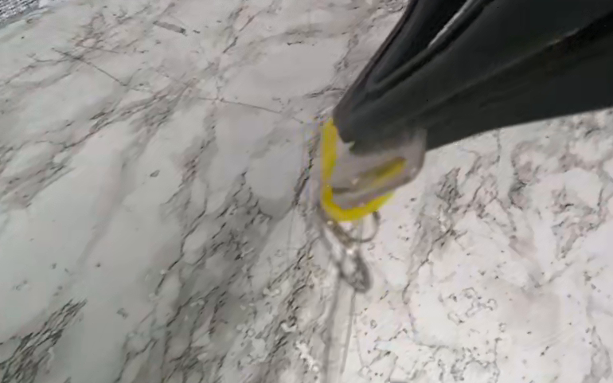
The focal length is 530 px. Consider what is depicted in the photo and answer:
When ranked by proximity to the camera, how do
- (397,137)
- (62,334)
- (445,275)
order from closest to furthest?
(397,137) < (62,334) < (445,275)

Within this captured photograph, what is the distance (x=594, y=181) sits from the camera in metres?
0.464

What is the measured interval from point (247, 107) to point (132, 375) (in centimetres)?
24.4

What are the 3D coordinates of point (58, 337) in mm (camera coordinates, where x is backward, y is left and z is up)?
(-357, 160, -85)

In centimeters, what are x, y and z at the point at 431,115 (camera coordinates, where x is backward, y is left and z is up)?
(-12.8, -3.0, 1.8)

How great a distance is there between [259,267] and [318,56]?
0.810 feet

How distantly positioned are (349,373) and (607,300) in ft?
0.628

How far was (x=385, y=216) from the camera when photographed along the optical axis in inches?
16.90

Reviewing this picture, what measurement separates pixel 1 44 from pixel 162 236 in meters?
0.312

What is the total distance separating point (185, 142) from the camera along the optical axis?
46.9 cm

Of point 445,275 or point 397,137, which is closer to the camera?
point 397,137

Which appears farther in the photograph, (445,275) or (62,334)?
(445,275)

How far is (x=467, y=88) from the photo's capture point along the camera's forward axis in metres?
0.123

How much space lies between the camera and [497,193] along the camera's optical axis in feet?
1.476

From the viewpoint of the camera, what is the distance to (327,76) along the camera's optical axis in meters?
0.534

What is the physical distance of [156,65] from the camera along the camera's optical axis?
21.04 inches

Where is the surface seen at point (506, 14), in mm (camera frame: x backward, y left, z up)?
(-107, -41, 34)

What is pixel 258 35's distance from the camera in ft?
1.884

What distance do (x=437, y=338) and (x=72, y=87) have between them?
38.8 cm

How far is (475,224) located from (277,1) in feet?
1.138

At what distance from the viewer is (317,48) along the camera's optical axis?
56.5 centimetres

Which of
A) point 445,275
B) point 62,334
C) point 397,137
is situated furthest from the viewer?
point 445,275
